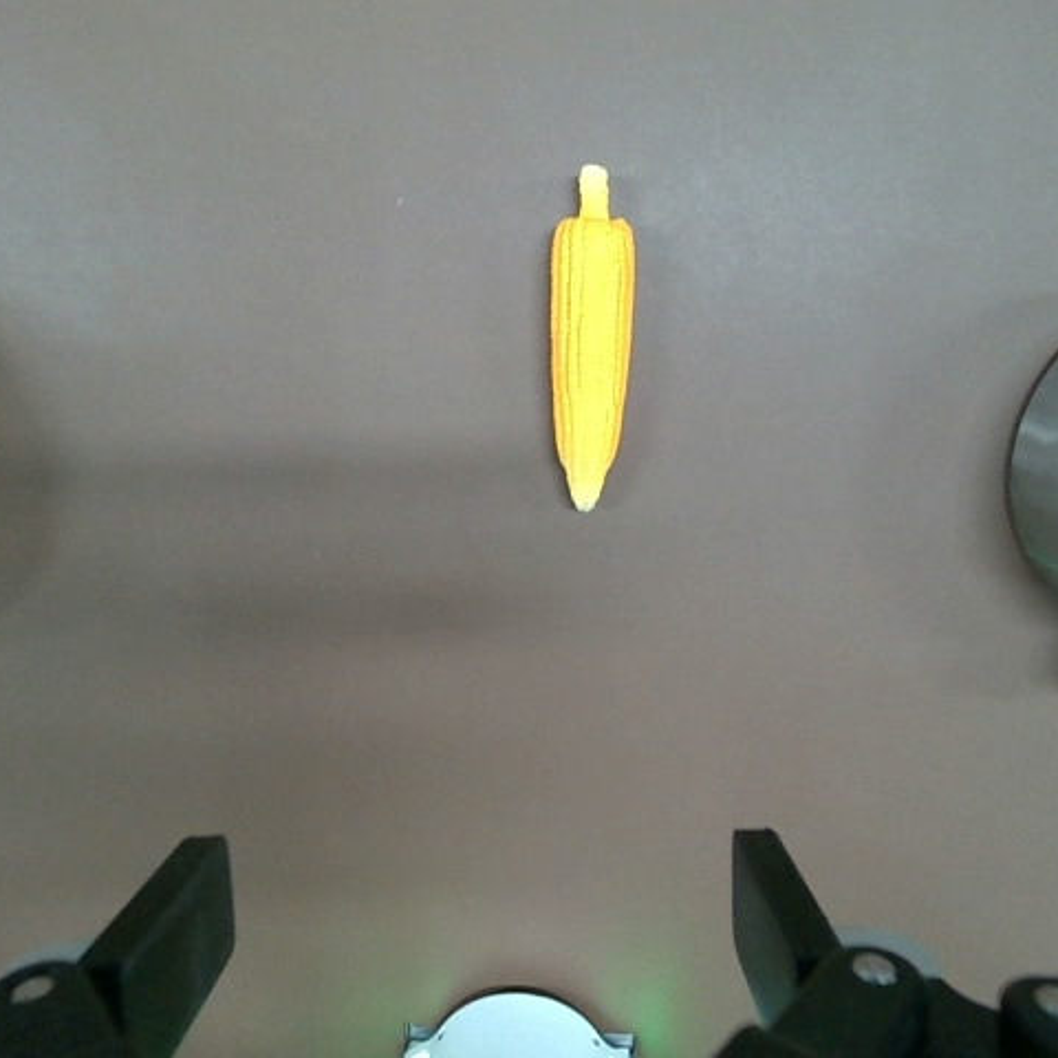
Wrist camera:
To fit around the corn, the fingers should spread 50 mm.
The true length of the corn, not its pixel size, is 203 mm.
